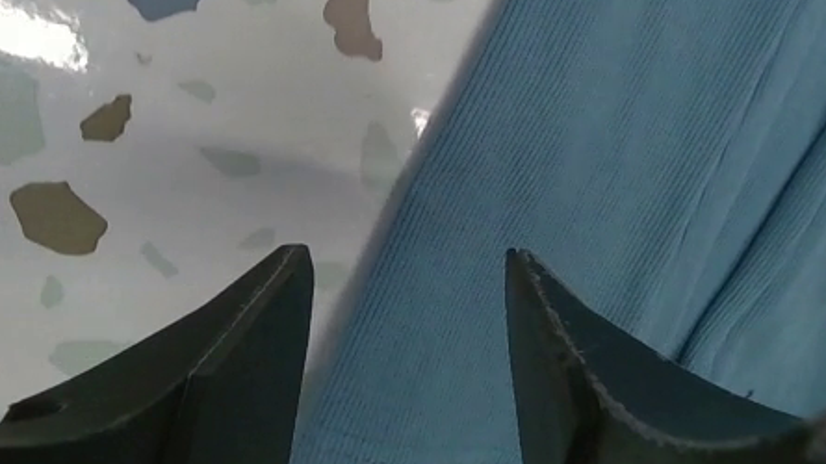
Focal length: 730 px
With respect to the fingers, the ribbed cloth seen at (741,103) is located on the right.
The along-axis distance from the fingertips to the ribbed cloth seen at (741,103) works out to 65 mm.
